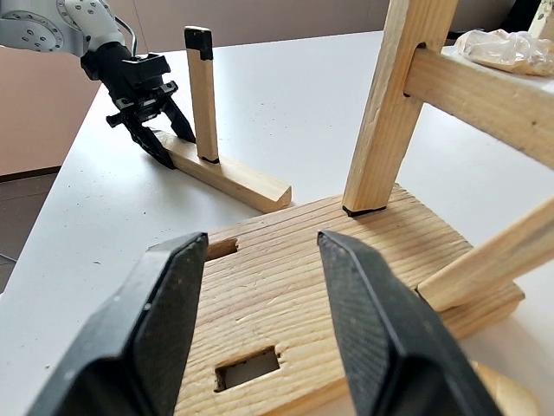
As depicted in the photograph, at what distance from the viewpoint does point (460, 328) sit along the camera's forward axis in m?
0.16

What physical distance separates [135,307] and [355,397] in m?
0.06

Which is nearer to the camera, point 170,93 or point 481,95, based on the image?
point 481,95

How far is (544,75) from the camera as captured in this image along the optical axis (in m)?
0.49

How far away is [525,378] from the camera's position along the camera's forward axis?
0.16m

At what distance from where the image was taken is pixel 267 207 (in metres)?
0.25

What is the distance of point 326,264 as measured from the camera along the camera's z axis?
95 millimetres

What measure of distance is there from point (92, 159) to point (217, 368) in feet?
1.07

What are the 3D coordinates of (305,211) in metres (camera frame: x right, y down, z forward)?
(0.027, -0.010, 0.220)

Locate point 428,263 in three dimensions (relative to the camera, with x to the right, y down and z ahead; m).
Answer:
(0.107, 0.028, 0.181)

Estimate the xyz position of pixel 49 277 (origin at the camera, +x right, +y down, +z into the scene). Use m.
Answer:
(-0.183, 0.045, 0.216)

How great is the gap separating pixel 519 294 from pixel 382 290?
0.531 ft

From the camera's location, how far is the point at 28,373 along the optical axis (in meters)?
0.16

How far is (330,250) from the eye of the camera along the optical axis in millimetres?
90

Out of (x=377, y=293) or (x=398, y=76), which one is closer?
(x=377, y=293)

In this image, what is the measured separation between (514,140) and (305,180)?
0.623ft

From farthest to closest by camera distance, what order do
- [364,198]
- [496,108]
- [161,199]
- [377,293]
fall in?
[161,199]
[364,198]
[496,108]
[377,293]

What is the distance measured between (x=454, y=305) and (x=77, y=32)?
430 mm

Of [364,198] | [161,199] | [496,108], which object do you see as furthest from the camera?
[161,199]

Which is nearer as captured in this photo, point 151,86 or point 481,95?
point 481,95

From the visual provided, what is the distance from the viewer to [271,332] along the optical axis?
0.15 metres

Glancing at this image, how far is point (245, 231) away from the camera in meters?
0.20

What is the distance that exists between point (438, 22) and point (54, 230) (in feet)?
1.12
